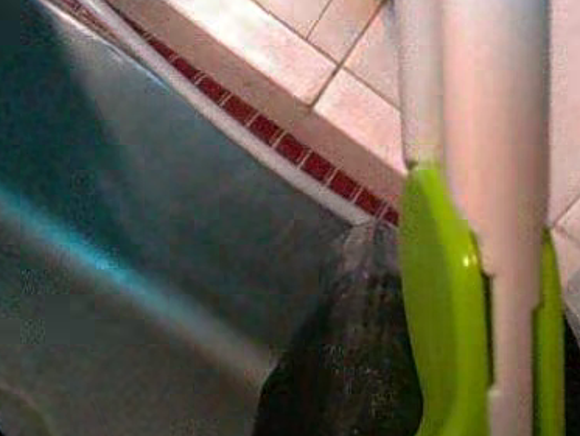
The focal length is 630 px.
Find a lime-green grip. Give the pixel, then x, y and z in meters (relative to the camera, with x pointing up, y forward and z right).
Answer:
(470,313), at (-0.008, 0.055, 0.016)

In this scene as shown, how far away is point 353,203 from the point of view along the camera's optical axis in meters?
0.38

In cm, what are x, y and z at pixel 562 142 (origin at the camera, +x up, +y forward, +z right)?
(5.2, 41.4, 18.5)

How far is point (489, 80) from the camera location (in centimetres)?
5.5

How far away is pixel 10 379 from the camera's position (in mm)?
362

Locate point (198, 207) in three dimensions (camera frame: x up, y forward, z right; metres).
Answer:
(0.006, 0.389, -0.054)

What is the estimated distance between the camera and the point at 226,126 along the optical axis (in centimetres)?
36.5

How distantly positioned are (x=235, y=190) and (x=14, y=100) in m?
0.14

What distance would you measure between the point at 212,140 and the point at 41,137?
0.337 ft

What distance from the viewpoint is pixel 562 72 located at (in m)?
0.40

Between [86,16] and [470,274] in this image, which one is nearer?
[470,274]

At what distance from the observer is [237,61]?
0.44m

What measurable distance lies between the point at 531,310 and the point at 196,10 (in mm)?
415

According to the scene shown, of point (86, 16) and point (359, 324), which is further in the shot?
point (86, 16)

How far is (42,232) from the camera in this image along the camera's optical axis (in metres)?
0.41

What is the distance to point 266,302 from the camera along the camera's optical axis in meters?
0.41

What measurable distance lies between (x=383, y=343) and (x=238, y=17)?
396 mm

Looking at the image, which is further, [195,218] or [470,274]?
[195,218]
